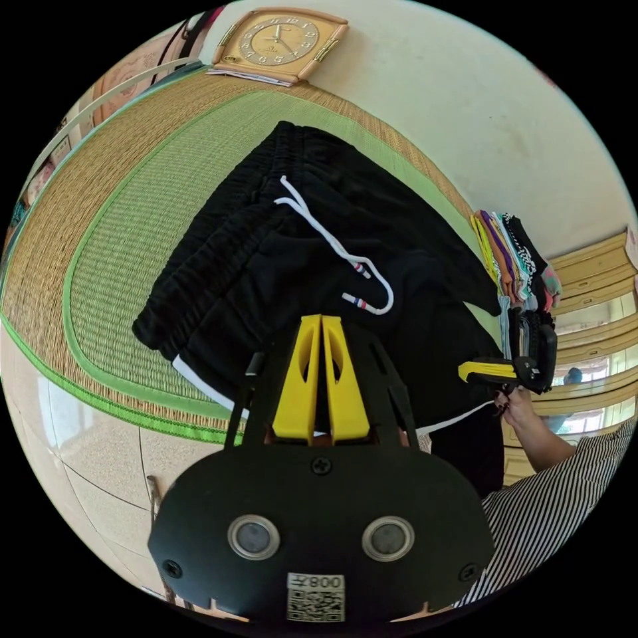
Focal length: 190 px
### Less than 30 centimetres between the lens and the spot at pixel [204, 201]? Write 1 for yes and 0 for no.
1

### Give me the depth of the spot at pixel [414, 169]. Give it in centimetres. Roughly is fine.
47

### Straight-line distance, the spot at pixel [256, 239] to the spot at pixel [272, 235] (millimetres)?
17

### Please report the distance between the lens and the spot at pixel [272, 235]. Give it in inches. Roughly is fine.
7

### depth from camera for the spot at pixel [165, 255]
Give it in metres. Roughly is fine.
0.15

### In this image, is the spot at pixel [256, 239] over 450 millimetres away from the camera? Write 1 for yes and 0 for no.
0

